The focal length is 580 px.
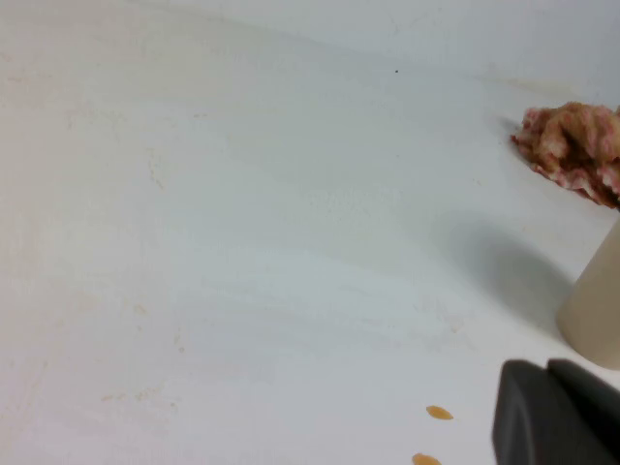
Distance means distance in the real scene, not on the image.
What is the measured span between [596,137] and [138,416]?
14.62 inches

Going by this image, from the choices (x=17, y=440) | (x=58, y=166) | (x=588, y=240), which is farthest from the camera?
(x=588, y=240)

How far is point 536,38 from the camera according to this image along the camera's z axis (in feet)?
1.75

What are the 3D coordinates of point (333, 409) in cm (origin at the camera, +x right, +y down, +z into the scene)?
(1.4, 7.4, 25.4)

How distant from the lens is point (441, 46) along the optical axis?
0.53m

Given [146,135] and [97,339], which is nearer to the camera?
[97,339]

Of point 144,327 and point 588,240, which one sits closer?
point 144,327

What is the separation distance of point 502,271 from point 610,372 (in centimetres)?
7.9

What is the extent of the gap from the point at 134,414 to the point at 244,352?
5.5 cm

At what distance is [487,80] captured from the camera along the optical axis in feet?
1.82

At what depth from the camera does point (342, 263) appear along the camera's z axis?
1.061 feet

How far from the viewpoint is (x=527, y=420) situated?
3.65 inches

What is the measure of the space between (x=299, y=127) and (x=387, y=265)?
5.14 inches

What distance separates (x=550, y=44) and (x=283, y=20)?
24.8cm

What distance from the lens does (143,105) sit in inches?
14.72

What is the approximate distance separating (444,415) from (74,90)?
0.28 meters

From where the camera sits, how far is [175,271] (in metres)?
0.29

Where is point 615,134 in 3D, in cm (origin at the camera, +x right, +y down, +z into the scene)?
(22.5, -7.6, 42.5)

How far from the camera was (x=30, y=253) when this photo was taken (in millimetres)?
270

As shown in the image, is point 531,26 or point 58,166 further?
point 531,26

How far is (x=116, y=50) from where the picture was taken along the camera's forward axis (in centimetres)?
40.9

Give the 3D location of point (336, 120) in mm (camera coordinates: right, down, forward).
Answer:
(25, -87, 429)

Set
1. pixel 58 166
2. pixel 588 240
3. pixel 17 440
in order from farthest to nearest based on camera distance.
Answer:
pixel 588 240
pixel 58 166
pixel 17 440
